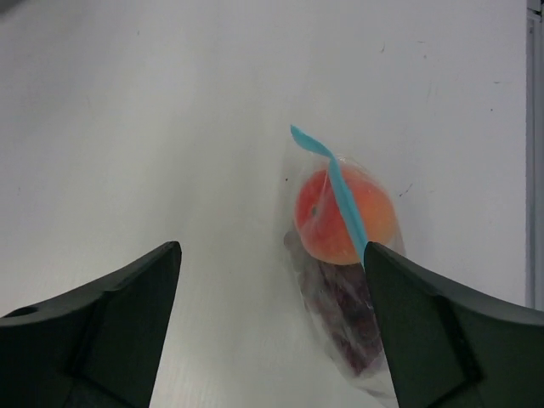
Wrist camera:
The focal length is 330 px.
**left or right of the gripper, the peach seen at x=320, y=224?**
right

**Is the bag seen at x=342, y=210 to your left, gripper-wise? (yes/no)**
No

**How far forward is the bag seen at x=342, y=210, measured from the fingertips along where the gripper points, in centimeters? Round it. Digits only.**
8

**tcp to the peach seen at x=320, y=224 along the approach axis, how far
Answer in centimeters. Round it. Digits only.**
8

